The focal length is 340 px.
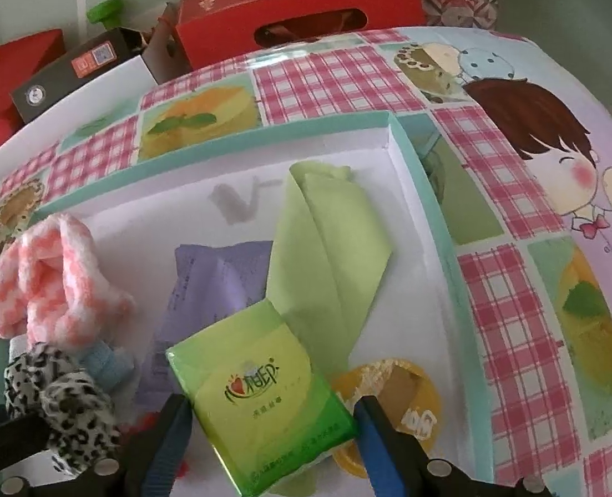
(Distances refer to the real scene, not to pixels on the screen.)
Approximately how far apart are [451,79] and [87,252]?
0.31m

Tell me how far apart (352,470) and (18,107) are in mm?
549

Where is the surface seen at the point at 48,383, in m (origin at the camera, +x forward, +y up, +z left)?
(0.113, -0.056, 0.116)

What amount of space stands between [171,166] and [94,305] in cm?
11.5

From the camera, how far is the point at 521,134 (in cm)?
21.5

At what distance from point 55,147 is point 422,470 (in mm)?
463

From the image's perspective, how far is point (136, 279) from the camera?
0.654 ft

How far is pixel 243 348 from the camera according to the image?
0.376ft

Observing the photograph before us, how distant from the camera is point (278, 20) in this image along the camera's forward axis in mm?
377

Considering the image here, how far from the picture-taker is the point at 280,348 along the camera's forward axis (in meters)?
0.12

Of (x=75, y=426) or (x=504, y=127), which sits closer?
(x=75, y=426)

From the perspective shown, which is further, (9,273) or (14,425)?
(9,273)

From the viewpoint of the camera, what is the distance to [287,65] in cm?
30.1

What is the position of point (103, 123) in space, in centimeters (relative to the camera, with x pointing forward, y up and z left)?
(32.2, 15.4, 22.1)

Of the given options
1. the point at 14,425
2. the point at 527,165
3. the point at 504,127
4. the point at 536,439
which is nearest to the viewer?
the point at 14,425

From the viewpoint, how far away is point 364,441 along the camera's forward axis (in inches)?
3.81

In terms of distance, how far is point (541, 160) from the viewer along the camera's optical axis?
7.84 inches

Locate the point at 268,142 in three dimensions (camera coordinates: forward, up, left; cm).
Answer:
(21.6, 7.0, 2.3)

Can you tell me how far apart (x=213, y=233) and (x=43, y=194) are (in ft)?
0.81

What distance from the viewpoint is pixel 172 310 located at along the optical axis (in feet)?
0.51

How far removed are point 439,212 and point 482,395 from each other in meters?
0.08

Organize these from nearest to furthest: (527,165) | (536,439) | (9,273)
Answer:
(536,439)
(9,273)
(527,165)

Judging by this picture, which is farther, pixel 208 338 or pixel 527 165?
pixel 527 165
